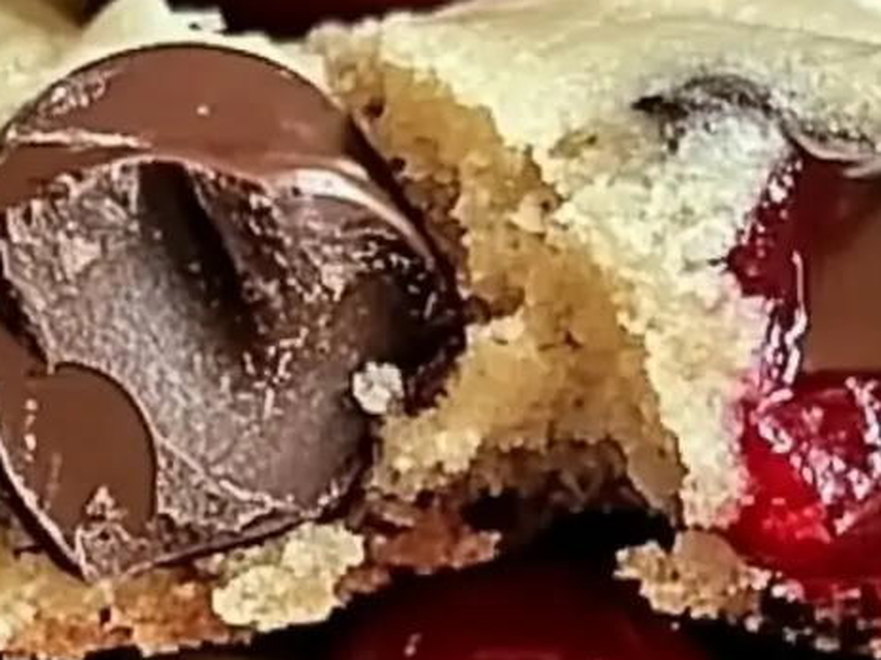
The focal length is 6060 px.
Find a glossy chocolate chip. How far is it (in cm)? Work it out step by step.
Position in the image: (183, 305)
Edge pixels: (86, 577), (271, 65)
Apparent span = sqrt((271 - 86)^2 + (577 - 65)^2) = 544 px
True span ≈ 2.0 cm
Depth = focal length * true span / apparent span = 6060 * 2.0 / 544 = 22.3 cm
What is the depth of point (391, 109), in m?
0.227
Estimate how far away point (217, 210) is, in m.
0.221
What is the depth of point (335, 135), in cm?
22.5
